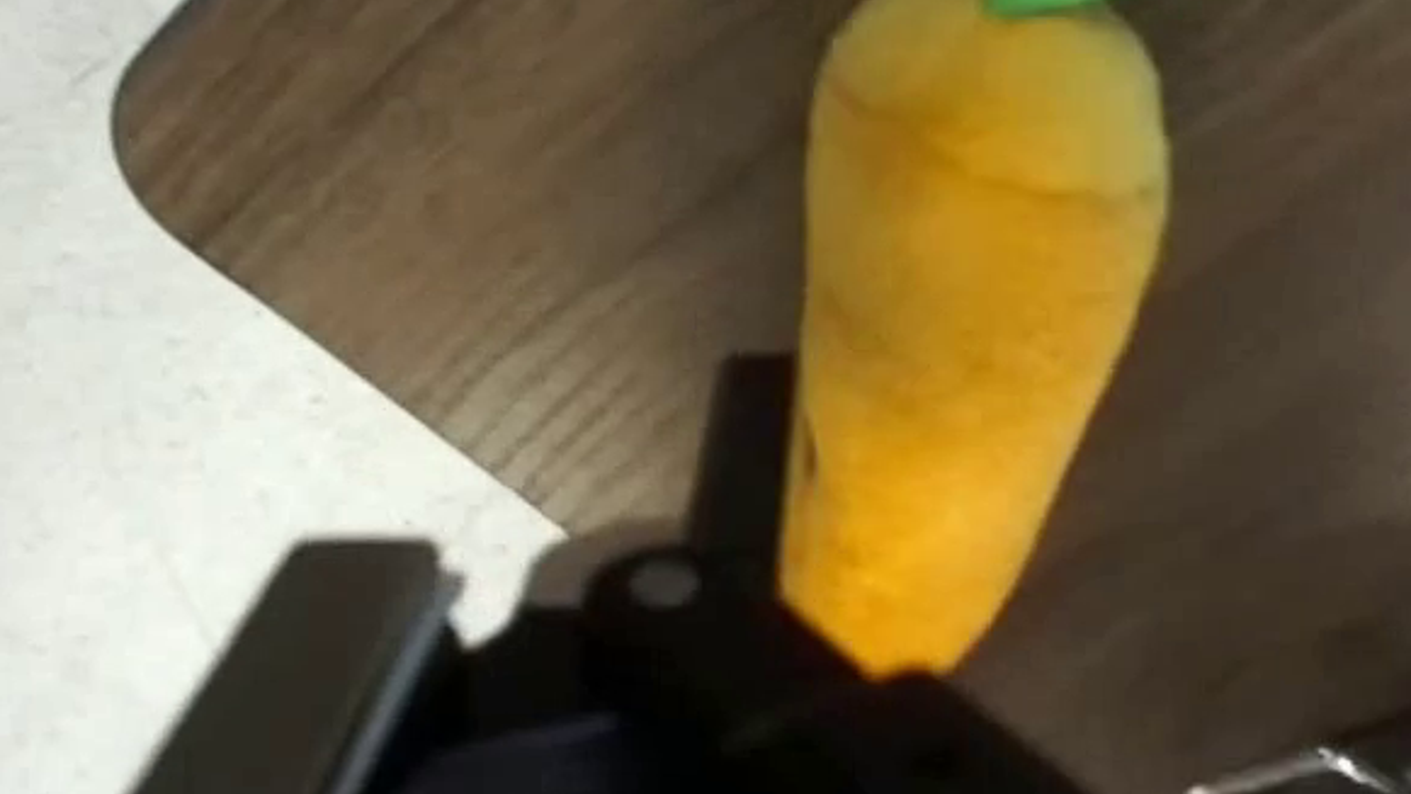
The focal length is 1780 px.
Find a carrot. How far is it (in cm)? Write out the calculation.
Pixel: (989, 132)
Edges: (804, 305), (1129, 326)
Size in pixels = √((1129 - 804)² + (326 - 305)²) = 326 px
Real size ≈ 3.4 cm
Depth = focal length × real size / size in pixels = 1780 × 3.4 / 326 = 18.6 cm
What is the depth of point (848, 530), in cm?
19.7
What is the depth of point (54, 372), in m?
1.110
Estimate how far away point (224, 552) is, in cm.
118.4
